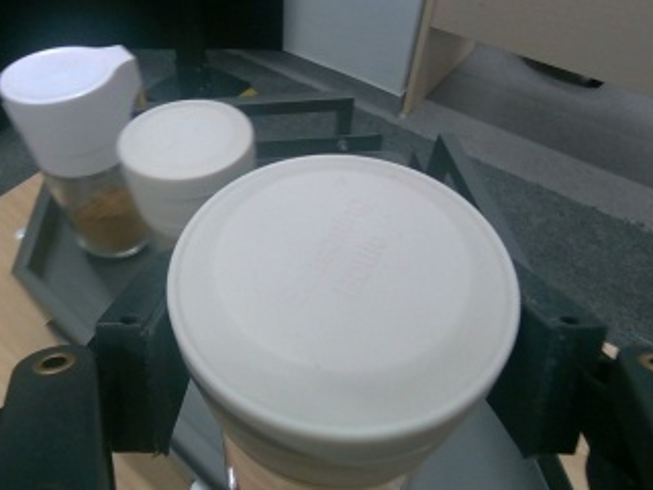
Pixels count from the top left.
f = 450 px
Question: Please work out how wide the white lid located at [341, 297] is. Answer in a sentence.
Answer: The breadth of the white lid located at [341, 297] is about 5.7 centimeters.

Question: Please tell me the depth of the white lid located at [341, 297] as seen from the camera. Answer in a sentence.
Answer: Relative to the camera, the white lid located at [341, 297] sits at a depth of 7.2 centimeters.

